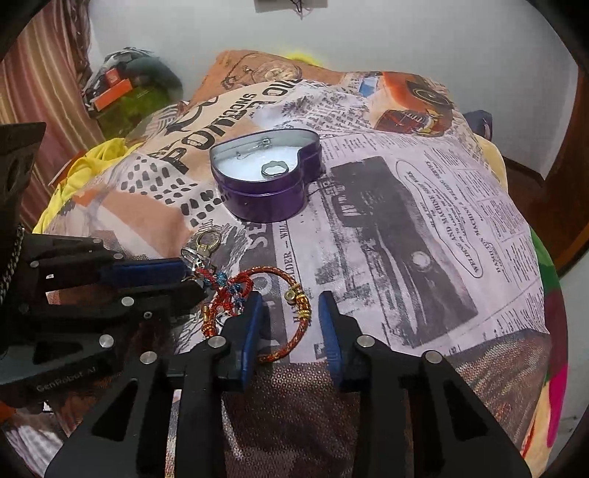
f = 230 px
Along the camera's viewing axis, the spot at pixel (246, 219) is 16.6cm out.
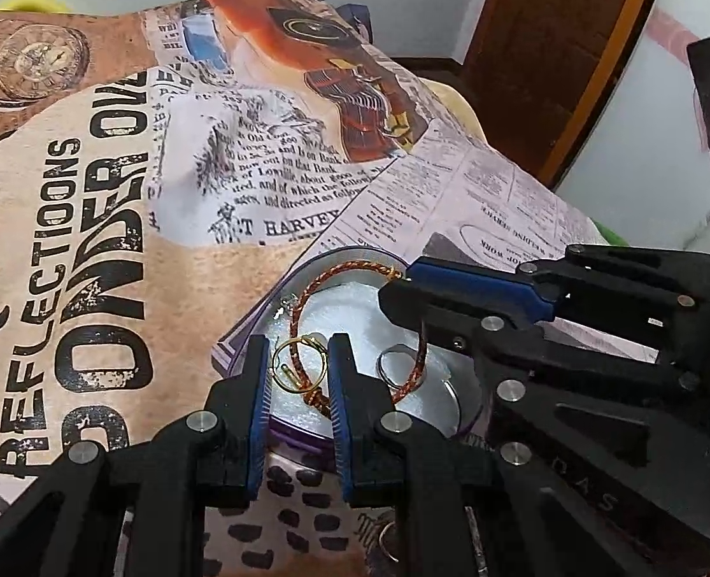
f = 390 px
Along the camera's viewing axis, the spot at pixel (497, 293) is 12.9cm out.
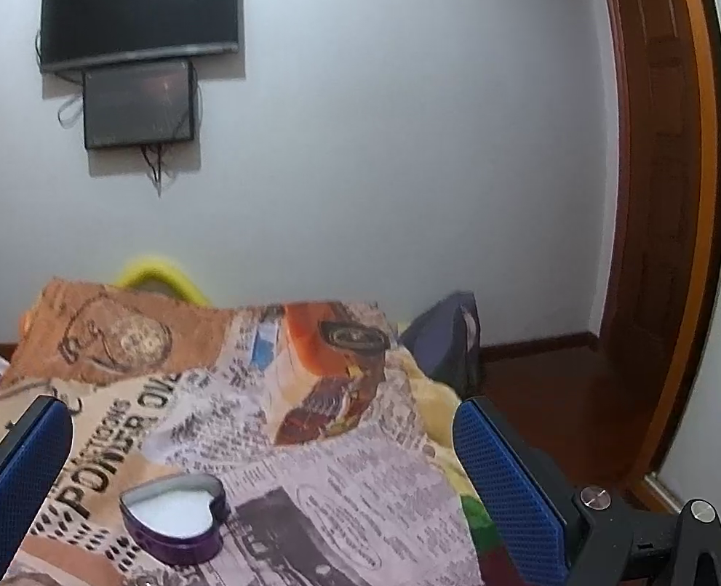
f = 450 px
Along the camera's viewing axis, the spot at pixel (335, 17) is 143.2cm out.
